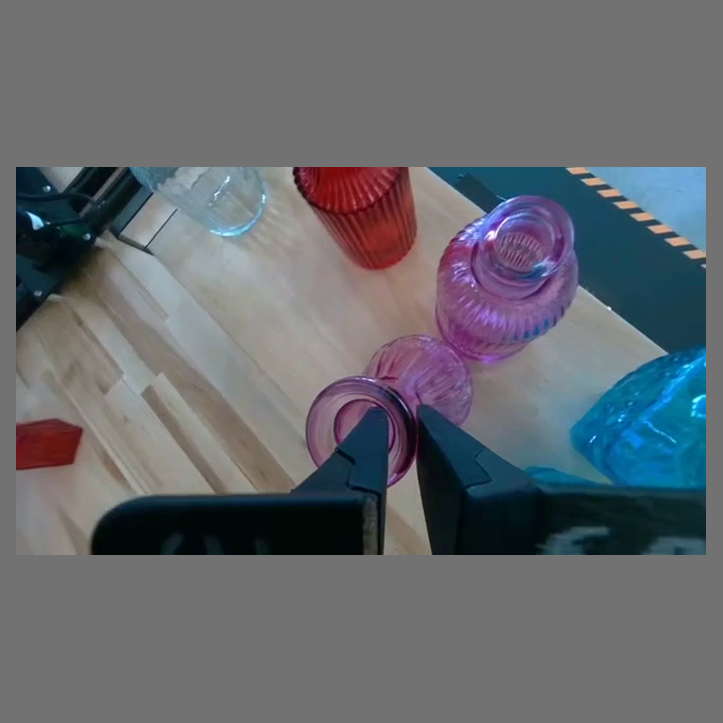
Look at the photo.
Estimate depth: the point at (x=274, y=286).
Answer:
Close to 0.274 m.
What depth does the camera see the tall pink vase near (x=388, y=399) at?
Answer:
It's about 0.106 m away.
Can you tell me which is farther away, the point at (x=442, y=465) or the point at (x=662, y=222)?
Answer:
The point at (x=662, y=222) is deeper.
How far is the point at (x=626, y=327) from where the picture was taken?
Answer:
The point at (x=626, y=327) sits about 0.219 m away.
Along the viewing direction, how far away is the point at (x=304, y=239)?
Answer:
The point at (x=304, y=239) sits about 0.272 m away.
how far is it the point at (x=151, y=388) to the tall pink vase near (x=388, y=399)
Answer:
0.459 m or so.
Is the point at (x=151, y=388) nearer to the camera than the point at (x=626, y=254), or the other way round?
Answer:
Should be the point at (x=151, y=388).
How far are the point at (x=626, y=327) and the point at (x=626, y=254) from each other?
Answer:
I get 1.000 m.
